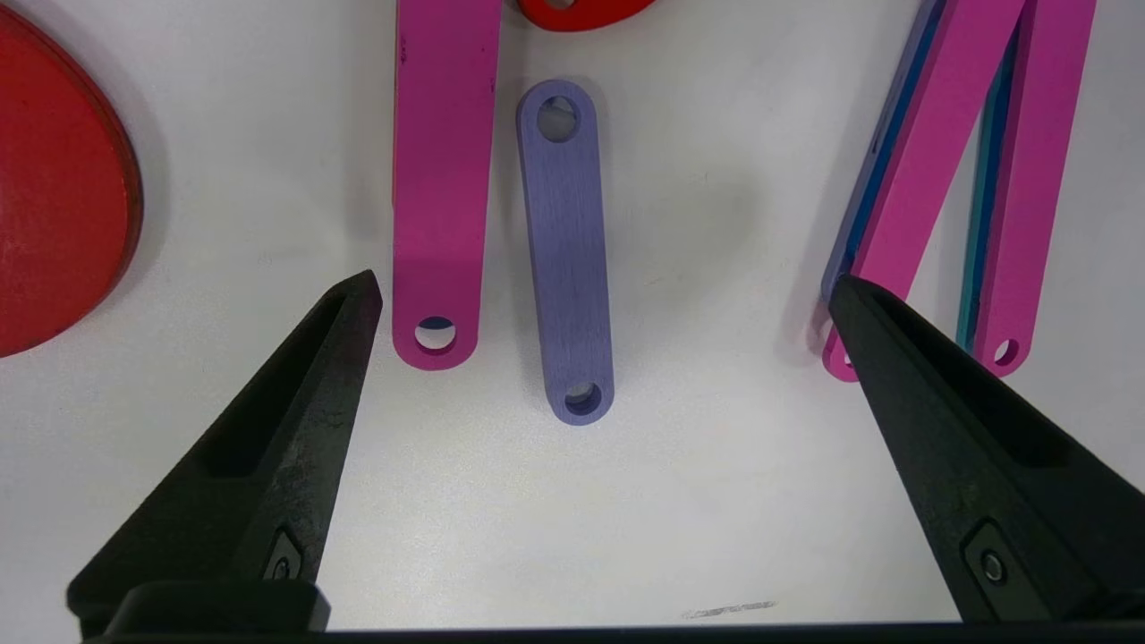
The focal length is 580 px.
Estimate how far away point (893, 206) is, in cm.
15.5
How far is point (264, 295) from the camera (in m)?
0.131
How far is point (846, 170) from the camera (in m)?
0.161
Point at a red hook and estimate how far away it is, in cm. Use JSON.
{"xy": [54, 215], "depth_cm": 11.0}
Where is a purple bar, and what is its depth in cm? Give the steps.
Position in the image: (565, 250)
Opposite edges: (553, 79), (582, 424)
Size in the image = sqrt((582 - 553)^2 + (424 - 79)^2) = 346 px
Physical size: about 8.7 cm
Distance from the camera = focal length * physical size / size in the image = 580 * 8.7 / 346 = 14.6 cm
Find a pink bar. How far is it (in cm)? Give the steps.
Position in the image: (443, 180)
Opposite edges: (392, 183), (488, 186)
Size in the image = sqrt((488 - 392)^2 + (186 - 183)^2) = 96 px
Physical size: about 2.0 cm
Distance from the camera = focal length * physical size / size in the image = 580 * 2.0 / 96 = 12.1 cm
